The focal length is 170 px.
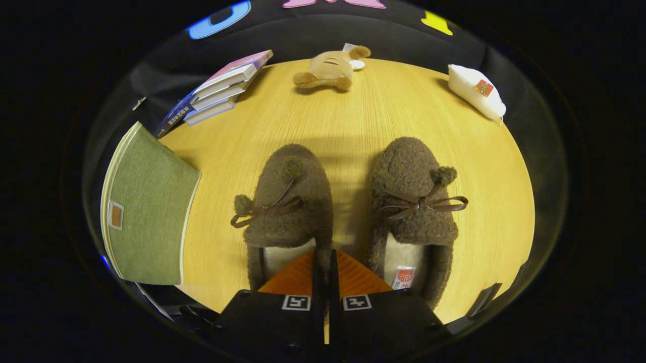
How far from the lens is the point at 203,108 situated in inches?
11.10

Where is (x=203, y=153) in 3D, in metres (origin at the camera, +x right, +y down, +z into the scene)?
(-0.264, -0.085, 0.269)

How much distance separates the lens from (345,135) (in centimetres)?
24.0

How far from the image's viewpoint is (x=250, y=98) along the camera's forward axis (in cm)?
32.7

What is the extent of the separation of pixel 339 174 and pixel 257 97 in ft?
1.061

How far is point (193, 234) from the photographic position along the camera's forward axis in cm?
20.3

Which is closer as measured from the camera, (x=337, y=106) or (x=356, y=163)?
(x=356, y=163)

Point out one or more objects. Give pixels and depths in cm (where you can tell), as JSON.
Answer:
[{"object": "plush toy", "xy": [327, 68], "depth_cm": 25.4}, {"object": "table", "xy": [353, 116], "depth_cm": 25.6}, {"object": "white pouch", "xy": [477, 91]}, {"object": "green fabric storage box", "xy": [148, 217]}]

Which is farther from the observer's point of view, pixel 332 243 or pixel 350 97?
pixel 350 97

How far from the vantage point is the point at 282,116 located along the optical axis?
27.6 centimetres

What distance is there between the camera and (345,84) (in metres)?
0.266

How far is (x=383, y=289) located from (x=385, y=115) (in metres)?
0.284

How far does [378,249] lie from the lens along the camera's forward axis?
0.420ft

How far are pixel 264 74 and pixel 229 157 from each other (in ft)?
1.284

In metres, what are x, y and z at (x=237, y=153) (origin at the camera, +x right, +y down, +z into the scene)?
(-0.159, -0.069, 0.254)

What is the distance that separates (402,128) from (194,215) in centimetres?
39.3

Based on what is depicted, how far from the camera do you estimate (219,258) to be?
0.185 meters

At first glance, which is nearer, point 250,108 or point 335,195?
point 335,195
